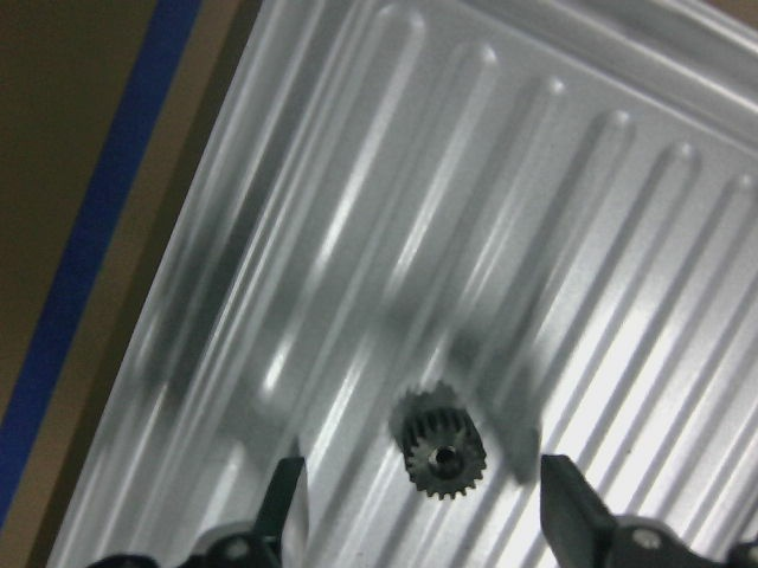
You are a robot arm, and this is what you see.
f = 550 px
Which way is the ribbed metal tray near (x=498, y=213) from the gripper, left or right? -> The ribbed metal tray near (x=498, y=213)? right.
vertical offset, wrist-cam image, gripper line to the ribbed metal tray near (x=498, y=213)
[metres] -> Target offset 0.077 m up.
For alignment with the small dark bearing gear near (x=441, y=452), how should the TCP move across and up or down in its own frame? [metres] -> Move 0.005 m to the right and 0.012 m up to align with the small dark bearing gear near (x=441, y=452).
